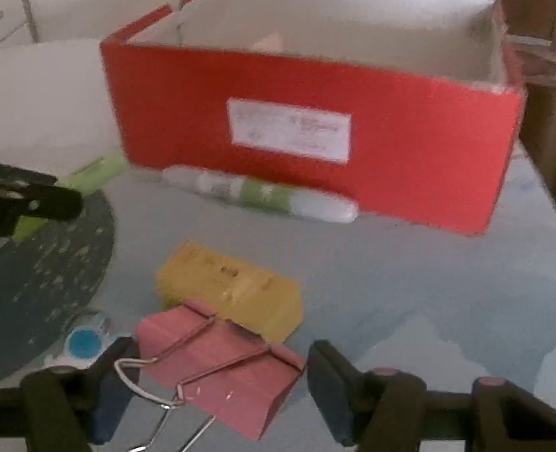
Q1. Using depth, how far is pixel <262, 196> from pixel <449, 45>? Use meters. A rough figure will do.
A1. roughly 0.24m

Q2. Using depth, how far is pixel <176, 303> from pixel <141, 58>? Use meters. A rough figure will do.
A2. roughly 0.16m

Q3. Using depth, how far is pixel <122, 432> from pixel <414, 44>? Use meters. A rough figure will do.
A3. roughly 0.40m

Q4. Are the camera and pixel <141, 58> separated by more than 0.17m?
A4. yep

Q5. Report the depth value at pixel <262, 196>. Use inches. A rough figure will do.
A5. Its depth is about 12in.

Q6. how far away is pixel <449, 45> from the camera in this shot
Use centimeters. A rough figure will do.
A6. Around 41cm.

